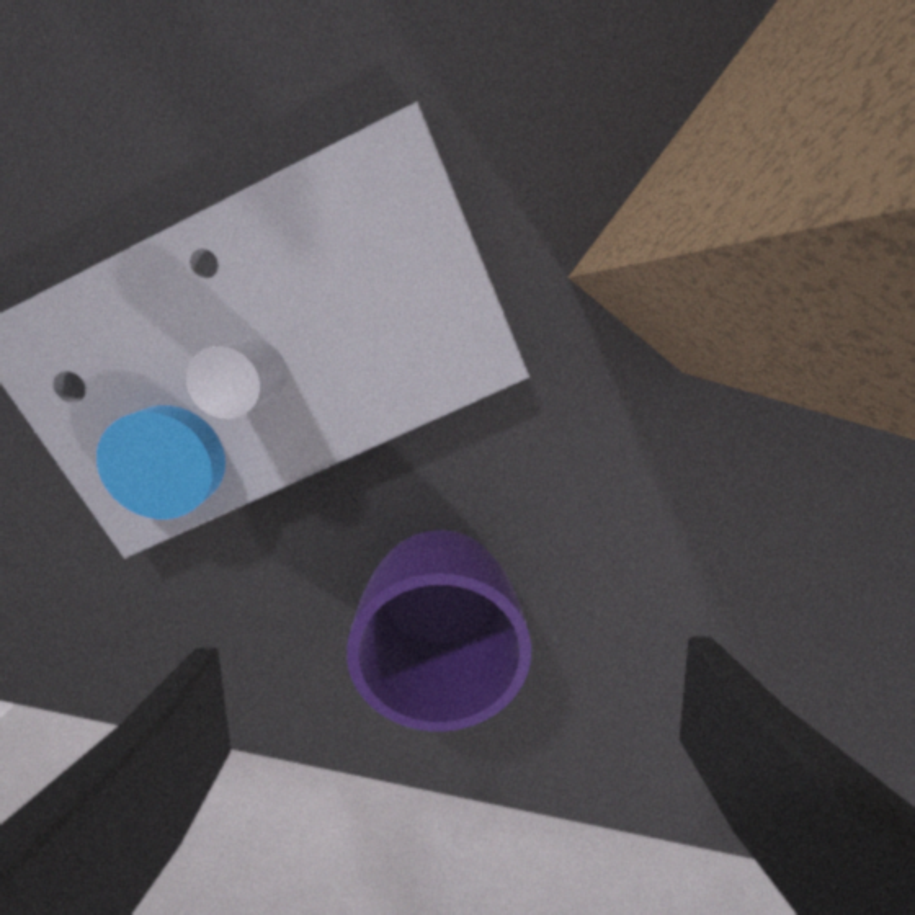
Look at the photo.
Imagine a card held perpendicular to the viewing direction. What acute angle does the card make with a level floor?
Approx. 16°

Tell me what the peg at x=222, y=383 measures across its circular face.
Approx. 18 mm

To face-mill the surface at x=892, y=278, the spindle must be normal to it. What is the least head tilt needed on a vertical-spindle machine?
Approx. 90°

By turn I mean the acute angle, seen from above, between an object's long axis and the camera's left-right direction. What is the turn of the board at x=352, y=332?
Approx. 24°

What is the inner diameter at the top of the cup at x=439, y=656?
Approx. 46 mm

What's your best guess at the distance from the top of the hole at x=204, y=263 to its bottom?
Approx. 5 mm

